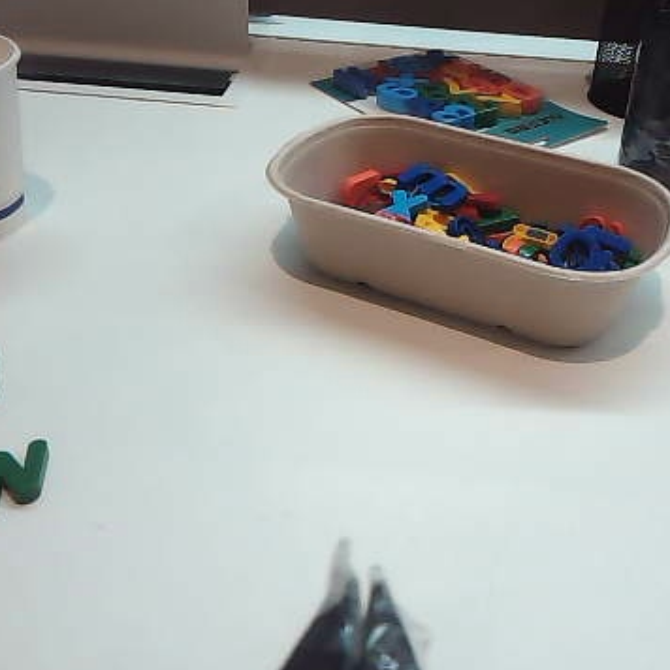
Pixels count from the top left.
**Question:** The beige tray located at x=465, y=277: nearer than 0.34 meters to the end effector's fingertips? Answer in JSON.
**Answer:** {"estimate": true}

